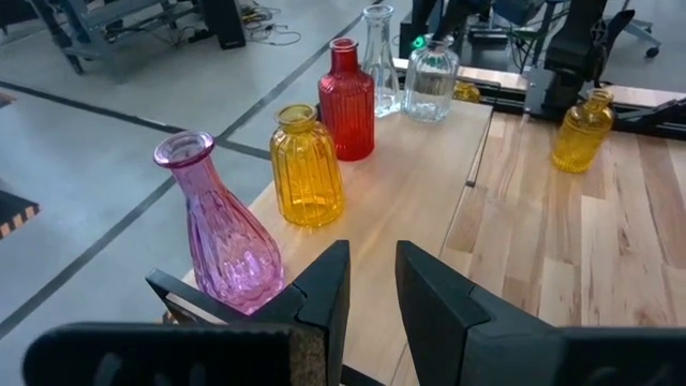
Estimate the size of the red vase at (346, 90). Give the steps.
Physical size ≈ 12.9 cm
Edges: (346, 38), (346, 160)
Apparent size = 160 − 38 = 122 px
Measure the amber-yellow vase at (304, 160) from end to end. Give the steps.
Physical size ≈ 11.3 cm
Edges: (296, 104), (314, 226)
Apparent size = √((314 − 296)² + (226 − 104)²) = 123 px
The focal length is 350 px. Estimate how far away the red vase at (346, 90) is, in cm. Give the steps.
Depth = focal length × physical size / apparent size = 350 × 12.9 / 122 = 37.0 cm
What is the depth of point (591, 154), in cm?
55.6
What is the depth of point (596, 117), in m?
0.52
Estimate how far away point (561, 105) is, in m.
0.66
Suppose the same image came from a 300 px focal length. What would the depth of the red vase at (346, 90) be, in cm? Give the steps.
Depth = focal length × physical size / apparent size = 300 × 12.9 / 122 = 31.7 cm
